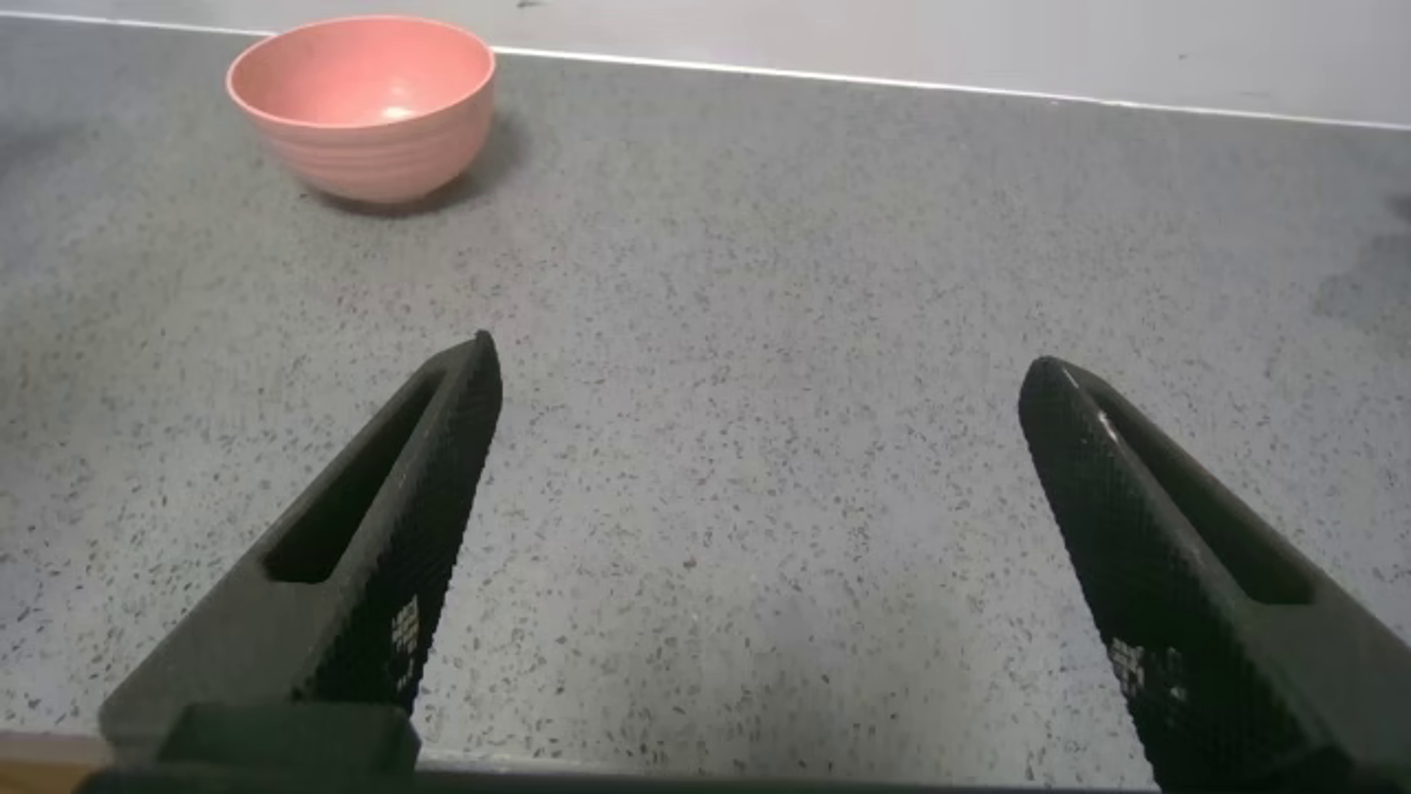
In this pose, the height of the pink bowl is 7.1 centimetres.
